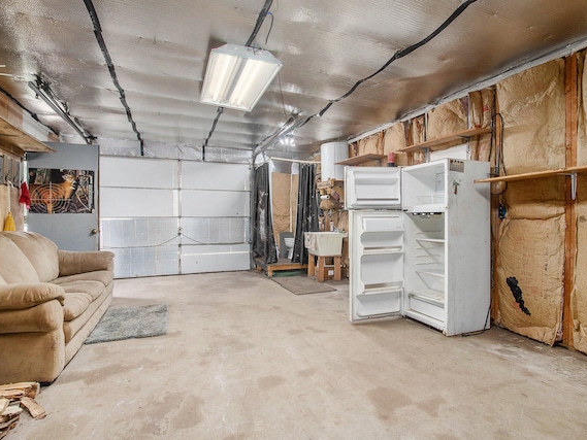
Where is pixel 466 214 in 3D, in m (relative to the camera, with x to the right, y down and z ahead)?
(1.69, -0.05, 3.04)

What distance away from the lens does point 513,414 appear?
5.83ft

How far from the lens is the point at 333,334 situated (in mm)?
3067

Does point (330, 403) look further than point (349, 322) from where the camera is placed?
No

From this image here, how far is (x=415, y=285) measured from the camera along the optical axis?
360cm

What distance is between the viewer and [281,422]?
1.74 meters

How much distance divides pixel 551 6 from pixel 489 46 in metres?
0.55

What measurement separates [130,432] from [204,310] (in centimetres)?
223

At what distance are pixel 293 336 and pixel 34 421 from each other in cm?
189

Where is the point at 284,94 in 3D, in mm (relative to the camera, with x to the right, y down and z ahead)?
(-111, -1535, 3856)

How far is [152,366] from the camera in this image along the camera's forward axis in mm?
2442

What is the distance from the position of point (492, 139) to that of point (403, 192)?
39.9 inches

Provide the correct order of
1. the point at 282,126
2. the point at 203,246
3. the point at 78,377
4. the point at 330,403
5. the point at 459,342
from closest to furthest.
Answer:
the point at 330,403 → the point at 78,377 → the point at 459,342 → the point at 282,126 → the point at 203,246

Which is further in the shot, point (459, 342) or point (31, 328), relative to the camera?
point (459, 342)

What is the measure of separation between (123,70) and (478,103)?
374 centimetres

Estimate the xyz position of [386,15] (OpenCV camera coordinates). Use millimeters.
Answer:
(683, -1500, 2302)

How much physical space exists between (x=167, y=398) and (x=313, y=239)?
12.6 ft

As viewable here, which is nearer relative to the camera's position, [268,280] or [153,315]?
[153,315]

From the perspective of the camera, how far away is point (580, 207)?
2.55m

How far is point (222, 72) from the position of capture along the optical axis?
3.05 metres

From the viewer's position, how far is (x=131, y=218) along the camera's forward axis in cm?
628

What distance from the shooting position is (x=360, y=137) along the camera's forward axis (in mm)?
5578

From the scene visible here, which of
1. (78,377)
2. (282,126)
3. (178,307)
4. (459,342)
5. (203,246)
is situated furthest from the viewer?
(203,246)
